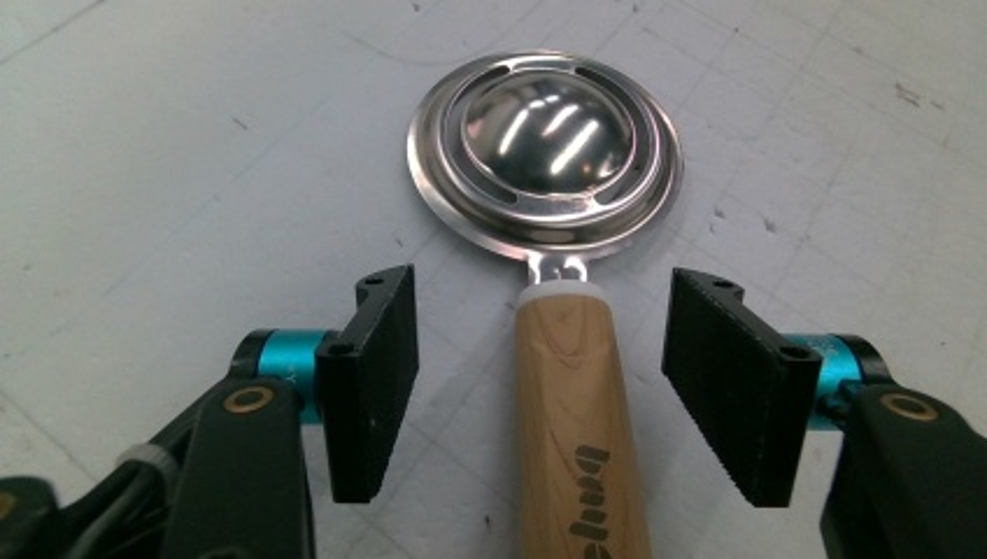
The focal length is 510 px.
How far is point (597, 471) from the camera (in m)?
0.090
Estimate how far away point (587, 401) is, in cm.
9.6
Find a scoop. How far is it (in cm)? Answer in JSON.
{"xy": [545, 157], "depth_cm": 13.1}
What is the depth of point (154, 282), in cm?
11.8
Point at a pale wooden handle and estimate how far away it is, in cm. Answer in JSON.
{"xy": [585, 520], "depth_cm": 8.6}
